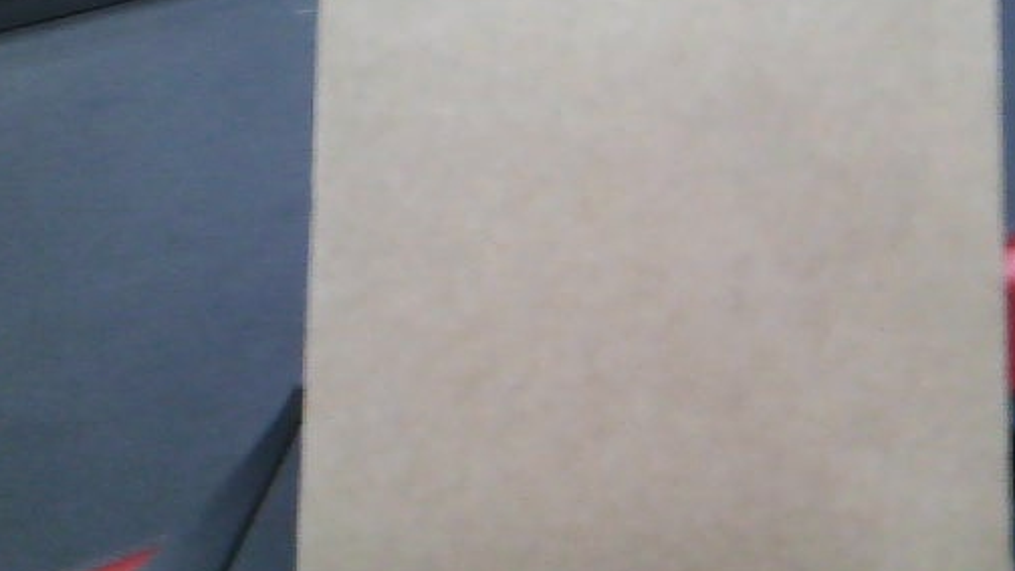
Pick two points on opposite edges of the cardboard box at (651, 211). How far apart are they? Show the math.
True size ≈ 5.2 cm
Opposite edges: (313, 211), (1001, 211)
Size in the image = 1001 - 313 = 688 px
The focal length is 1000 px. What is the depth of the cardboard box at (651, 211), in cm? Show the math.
Distance = focal length * true size / size in the image = 1000 * 5.2 / 688 = 7.6 cm
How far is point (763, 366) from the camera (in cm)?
7.4
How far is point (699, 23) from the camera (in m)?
0.076
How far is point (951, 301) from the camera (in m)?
0.075
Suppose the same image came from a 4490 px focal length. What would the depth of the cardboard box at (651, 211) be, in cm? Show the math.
Distance = focal length * true size / size in the image = 4490 * 5.2 / 688 = 33.9 cm
